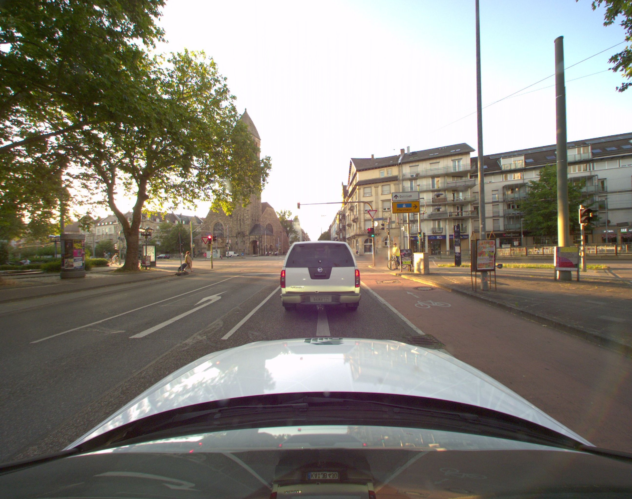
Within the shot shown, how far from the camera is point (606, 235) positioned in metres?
38.8

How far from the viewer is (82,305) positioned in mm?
7750

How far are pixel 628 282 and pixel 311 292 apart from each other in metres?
11.9

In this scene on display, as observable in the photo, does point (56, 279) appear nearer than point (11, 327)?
No

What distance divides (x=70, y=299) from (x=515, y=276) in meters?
17.4

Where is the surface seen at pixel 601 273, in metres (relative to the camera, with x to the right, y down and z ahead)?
(13.25, 1.20, 11.13)

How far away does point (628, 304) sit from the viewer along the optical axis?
17.2 feet

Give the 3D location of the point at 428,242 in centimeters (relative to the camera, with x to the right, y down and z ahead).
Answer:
(2272, -124, 4955)

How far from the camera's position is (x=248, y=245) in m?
77.4

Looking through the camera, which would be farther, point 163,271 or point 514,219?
point 514,219

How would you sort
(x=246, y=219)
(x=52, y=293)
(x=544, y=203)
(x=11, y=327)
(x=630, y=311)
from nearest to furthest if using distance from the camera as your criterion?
(x=630, y=311), (x=11, y=327), (x=52, y=293), (x=544, y=203), (x=246, y=219)

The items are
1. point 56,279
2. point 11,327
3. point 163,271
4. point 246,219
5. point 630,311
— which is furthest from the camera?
point 246,219

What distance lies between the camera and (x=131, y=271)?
19024 millimetres

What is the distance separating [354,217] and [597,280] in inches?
1813

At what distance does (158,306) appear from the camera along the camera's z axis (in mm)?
6892

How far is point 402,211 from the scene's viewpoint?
13.1 meters

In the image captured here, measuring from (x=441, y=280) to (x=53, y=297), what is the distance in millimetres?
15286

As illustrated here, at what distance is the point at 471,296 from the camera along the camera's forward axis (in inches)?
260

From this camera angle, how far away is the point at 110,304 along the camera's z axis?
24.6ft

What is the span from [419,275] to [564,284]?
4.58 m

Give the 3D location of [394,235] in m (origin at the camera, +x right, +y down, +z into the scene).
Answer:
(15.17, -2.43, 48.34)

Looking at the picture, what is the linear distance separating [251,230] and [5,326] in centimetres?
7491

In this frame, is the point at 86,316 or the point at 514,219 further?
the point at 514,219
